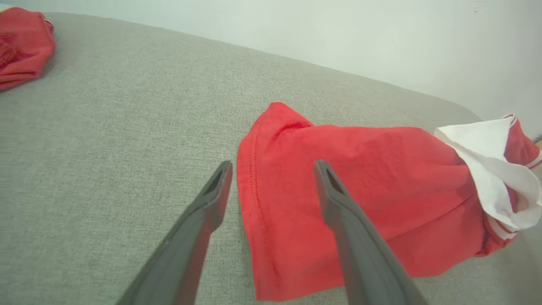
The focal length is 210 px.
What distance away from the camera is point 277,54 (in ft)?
1.850

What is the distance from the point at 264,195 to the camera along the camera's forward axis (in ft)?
0.576

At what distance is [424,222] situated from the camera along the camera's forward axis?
17.7cm

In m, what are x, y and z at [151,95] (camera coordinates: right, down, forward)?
(-0.132, -0.071, 0.217)

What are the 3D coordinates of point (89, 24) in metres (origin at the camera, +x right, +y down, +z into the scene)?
(-0.280, -0.209, 0.293)

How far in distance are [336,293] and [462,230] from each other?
0.147 metres

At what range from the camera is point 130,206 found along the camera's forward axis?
0.490ft

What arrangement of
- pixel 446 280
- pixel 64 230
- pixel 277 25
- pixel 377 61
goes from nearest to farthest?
pixel 64 230 → pixel 446 280 → pixel 277 25 → pixel 377 61

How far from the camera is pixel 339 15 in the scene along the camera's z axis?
20.11 inches

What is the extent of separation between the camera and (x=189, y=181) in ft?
0.562

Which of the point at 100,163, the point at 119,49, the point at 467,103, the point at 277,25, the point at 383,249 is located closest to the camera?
the point at 383,249

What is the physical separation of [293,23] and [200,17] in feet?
0.753

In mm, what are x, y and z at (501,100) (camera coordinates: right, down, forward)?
(882, -236, 746)

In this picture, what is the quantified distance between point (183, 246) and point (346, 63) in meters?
0.672

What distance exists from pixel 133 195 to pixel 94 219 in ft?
0.093

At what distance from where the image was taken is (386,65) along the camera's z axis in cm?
61.7

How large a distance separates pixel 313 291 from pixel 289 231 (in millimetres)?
45

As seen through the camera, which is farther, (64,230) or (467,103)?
(467,103)

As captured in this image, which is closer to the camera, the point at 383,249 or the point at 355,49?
the point at 383,249

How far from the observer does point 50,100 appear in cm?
18.3

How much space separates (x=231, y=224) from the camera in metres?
0.162

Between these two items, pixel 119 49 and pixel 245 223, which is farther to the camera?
pixel 119 49

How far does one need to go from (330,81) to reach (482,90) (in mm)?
749
